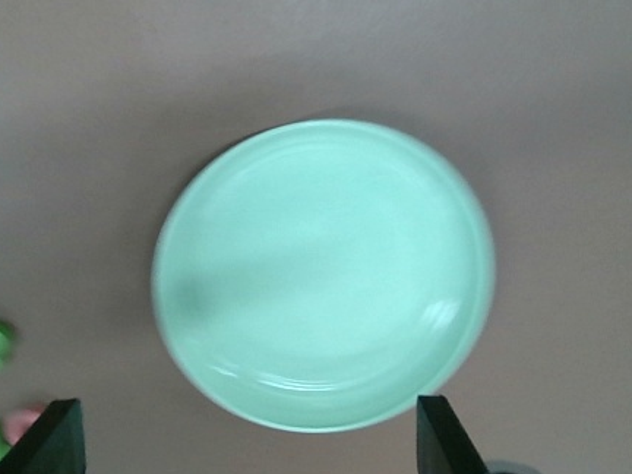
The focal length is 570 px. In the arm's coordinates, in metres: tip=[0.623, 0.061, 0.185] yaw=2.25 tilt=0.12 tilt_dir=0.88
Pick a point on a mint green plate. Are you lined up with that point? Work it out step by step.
Mint green plate: at (324, 264)
Spot straight below the gripper: (258, 227)
Error right in the image: about 0.040 m
Error up in the image: about -0.025 m
Image right, in the arm's axes = (cos(yaw), sin(yaw)) = (cos(2.25), sin(2.25)) = (-0.628, 0.778)
Image up, in the arm's axes = (-sin(yaw), cos(yaw)) = (-0.778, -0.628)
Move = error right * image right + error up * image up = 0.040 * (-0.628, 0.778) + (-0.025) * (-0.778, -0.628) = (-0.006, 0.047) m
Target = tip + move = (0.623, 0.061) + (-0.006, 0.047) = (0.617, 0.108) m
Distance to move = sqrt((-0.006)^2 + 0.047^2) = 0.047 m
Lined up (within 0.02 m)? 0.047 >= 0.02, so no
